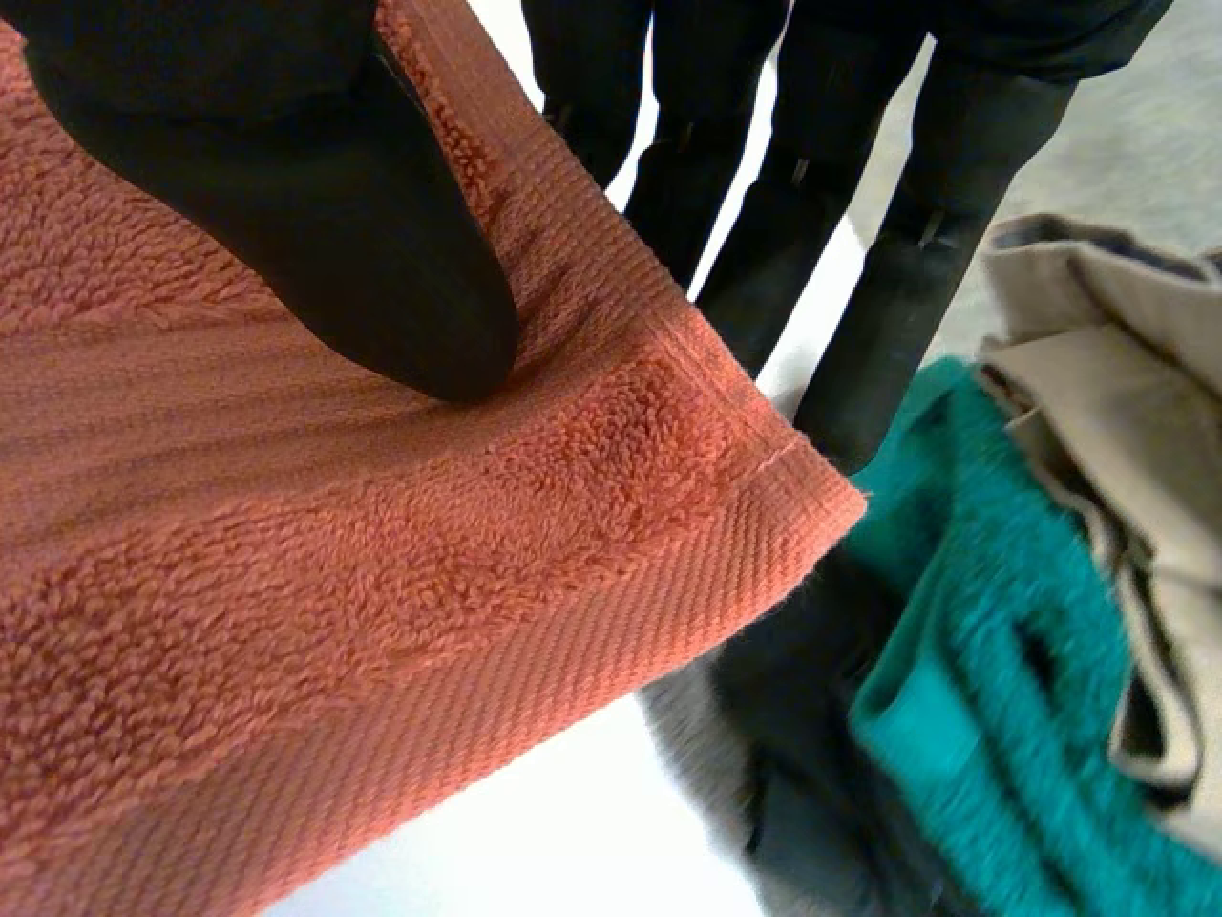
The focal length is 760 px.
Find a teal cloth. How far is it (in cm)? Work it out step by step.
Pixel: (986, 702)
Edge pixels: (854, 727), (1119, 623)
Size in pixels = √((1119 − 854)² + (727 − 623)²) = 285 px
Actual size ≈ 5.7 cm
Distance from the camera = focal length × actual size ÷ size in pixels = 760 × 5.7 ÷ 285 = 15.2 cm
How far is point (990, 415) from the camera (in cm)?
24.8
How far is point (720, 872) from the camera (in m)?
0.228
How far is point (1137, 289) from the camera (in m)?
0.197
